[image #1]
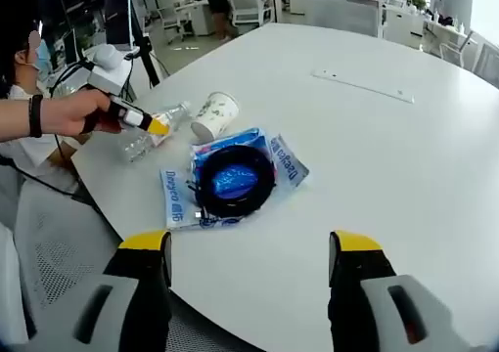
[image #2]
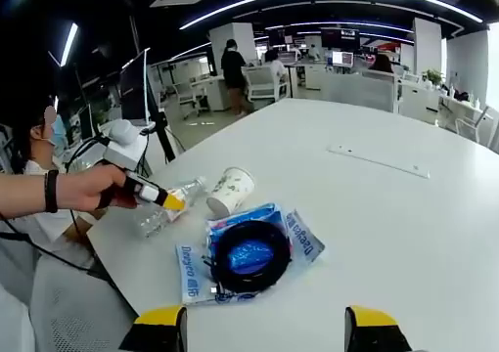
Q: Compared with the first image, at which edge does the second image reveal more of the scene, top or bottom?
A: top
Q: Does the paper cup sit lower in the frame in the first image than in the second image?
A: no
